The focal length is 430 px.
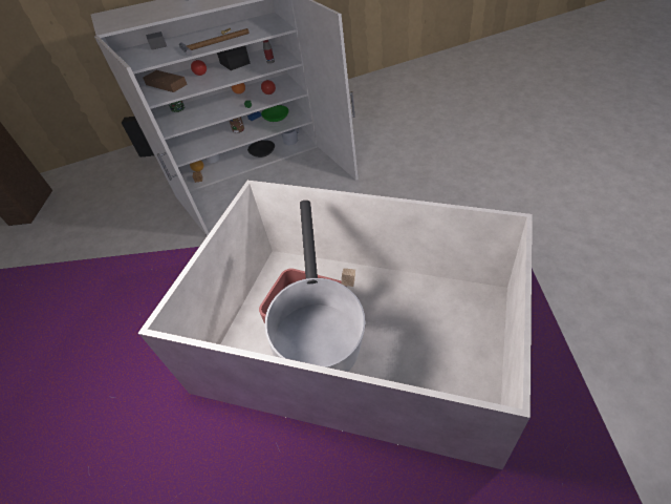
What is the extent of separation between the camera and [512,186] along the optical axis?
2198mm

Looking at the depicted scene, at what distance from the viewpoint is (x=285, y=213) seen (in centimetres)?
99.4

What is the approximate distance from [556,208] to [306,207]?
1667 millimetres

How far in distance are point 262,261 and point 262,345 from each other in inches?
9.04

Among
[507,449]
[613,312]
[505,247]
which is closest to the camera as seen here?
[507,449]

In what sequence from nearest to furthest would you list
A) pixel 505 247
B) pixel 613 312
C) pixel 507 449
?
pixel 507 449 < pixel 505 247 < pixel 613 312

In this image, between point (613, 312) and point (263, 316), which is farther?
point (613, 312)

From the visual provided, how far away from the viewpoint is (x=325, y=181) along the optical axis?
2410mm

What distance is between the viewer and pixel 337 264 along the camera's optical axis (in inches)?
41.61

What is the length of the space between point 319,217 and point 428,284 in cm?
29.2

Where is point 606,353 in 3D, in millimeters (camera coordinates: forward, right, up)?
(1510, 1001, -374)

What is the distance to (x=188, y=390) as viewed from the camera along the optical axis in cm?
86.1

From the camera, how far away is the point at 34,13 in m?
2.289

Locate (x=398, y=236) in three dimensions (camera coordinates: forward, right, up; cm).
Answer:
(93.4, 13.9, 3.4)

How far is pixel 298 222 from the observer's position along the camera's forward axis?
3.287ft

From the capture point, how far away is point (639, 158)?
2235mm

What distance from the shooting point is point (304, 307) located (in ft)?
2.809

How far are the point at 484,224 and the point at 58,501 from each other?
0.904 metres

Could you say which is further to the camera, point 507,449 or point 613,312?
point 613,312

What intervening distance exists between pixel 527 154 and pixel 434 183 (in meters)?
0.593

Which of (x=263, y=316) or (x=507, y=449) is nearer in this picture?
(x=507, y=449)

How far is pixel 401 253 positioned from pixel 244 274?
35.9cm

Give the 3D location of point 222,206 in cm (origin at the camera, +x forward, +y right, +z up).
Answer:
(236.0, -60.1, 24.5)
